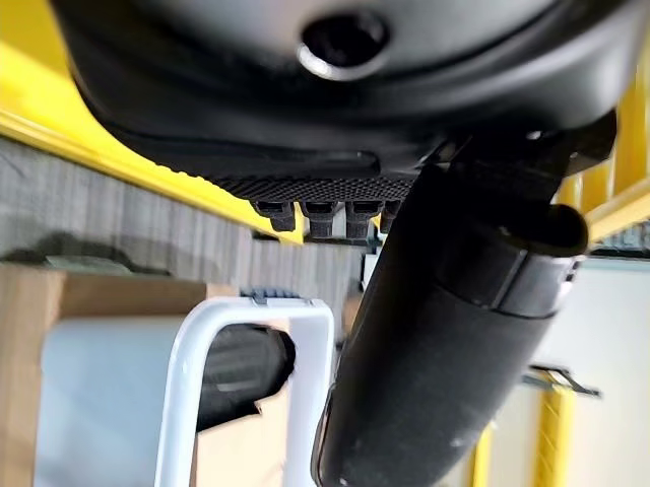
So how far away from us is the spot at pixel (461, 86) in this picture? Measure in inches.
About 1.8 inches.

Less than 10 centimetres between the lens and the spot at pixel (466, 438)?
Yes.

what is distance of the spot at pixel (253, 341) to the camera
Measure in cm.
About 47.7 centimetres.

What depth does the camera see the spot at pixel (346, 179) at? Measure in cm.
About 7.2 centimetres.

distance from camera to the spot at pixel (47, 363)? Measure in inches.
About 16.0 inches.

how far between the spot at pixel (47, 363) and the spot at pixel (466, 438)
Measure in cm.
About 54.7 centimetres.

